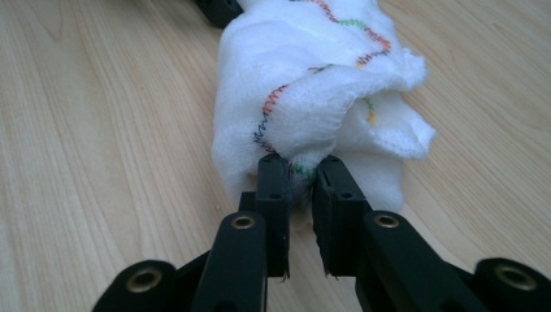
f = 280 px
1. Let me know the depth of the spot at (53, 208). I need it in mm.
119
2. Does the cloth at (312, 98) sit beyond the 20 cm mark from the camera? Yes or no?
No.
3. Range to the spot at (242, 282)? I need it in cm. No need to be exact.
5
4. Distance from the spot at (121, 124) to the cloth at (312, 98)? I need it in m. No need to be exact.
0.11
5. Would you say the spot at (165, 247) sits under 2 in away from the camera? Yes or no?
No.
